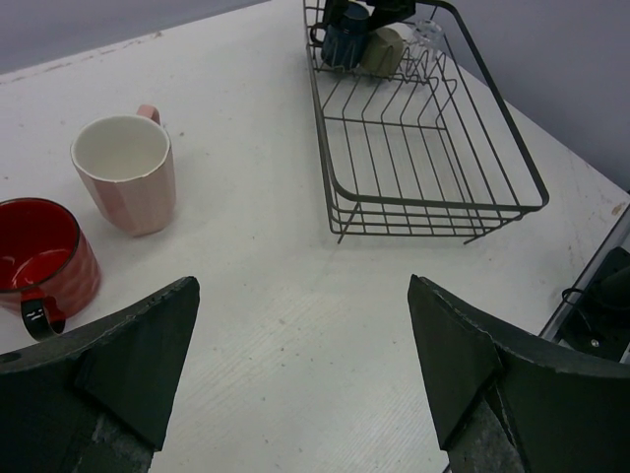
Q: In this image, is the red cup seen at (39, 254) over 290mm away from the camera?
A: Yes
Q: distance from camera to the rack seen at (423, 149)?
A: 584mm
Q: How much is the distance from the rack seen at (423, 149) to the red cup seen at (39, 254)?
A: 506mm
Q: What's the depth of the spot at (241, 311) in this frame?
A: 402mm
